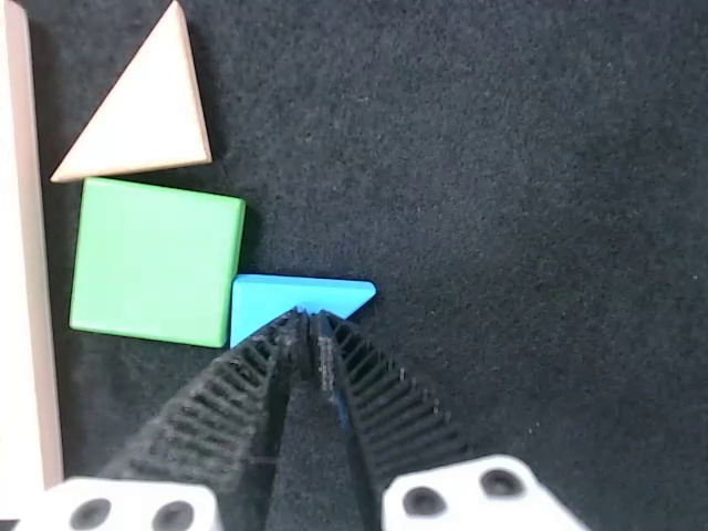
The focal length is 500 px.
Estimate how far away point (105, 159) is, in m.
0.12
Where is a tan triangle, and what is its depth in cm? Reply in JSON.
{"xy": [146, 127], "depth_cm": 11.8}
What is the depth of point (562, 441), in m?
0.14
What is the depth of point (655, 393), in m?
0.14
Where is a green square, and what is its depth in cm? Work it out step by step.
Location: (158, 248)
Opposite edges: (76, 252), (234, 272)
Span in the image = sqrt((234 - 76)**2 + (272 - 252)**2) = 159 px
Real span ~ 3.7 cm
Depth = focal length * real span / span in the image = 500 * 3.7 / 159 = 11.6 cm
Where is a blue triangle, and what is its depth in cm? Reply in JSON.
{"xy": [261, 298], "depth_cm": 12.2}
